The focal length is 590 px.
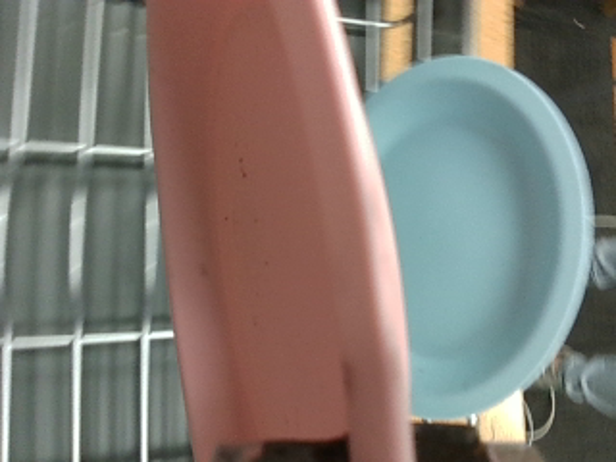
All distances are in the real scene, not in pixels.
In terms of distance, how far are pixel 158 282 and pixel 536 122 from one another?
0.667 ft

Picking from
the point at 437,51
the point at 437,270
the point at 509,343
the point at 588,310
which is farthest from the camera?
the point at 588,310

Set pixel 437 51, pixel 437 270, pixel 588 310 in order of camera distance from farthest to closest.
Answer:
pixel 588 310 → pixel 437 51 → pixel 437 270

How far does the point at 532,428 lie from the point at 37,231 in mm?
1211

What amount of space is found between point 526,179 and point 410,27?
0.142 m

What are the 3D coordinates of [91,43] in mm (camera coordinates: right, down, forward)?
(-116, -96, 305)

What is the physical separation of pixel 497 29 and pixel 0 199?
0.383 metres

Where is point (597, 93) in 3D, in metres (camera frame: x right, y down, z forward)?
(0.680, -0.332, 1.442)

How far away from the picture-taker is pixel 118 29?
310 mm

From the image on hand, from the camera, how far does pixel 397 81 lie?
282mm

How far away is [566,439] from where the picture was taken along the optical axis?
1.283m

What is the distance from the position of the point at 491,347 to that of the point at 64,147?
22.5 cm

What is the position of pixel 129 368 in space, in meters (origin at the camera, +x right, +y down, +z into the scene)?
(-0.099, 0.073, 0.311)

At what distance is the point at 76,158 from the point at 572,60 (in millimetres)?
1400

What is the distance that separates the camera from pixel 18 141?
0.290 metres

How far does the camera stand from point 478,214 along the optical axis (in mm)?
263

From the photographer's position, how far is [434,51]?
31.9cm

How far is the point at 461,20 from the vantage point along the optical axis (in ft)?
0.964

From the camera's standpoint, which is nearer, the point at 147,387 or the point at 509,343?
the point at 509,343

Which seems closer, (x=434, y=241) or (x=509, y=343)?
(x=509, y=343)

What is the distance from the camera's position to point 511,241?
24.6 centimetres

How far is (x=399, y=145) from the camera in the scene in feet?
0.985

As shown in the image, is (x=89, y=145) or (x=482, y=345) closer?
(x=482, y=345)
